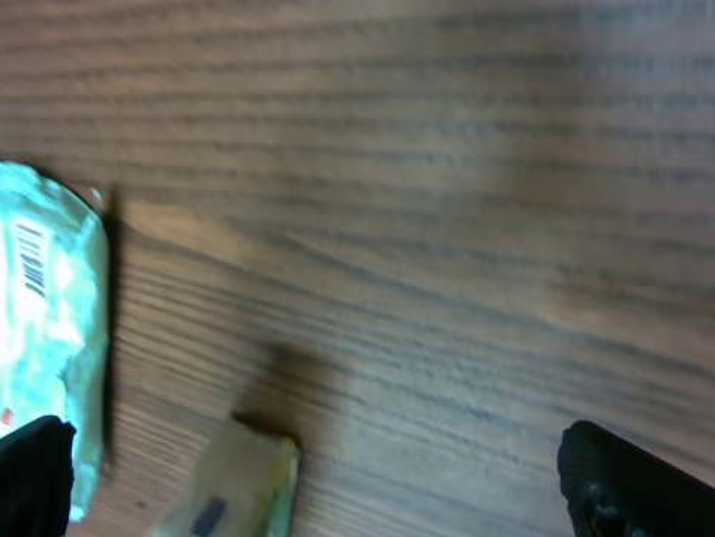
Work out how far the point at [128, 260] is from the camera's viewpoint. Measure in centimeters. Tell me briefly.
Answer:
Seen from the camera, the point at [128, 260] lies at a depth of 15.5 centimeters.
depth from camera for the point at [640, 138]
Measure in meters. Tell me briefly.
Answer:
Looking through the camera, the point at [640, 138] is about 0.104 meters away.
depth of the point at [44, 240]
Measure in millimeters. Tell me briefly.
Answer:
The point at [44, 240] has a depth from the camera of 138 millimeters.
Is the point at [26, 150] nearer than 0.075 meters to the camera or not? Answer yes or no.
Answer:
no
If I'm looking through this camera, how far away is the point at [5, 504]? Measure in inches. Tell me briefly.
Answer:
The estimated depth of the point at [5, 504] from the camera is 2.8 inches.
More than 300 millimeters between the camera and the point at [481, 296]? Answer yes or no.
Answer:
no
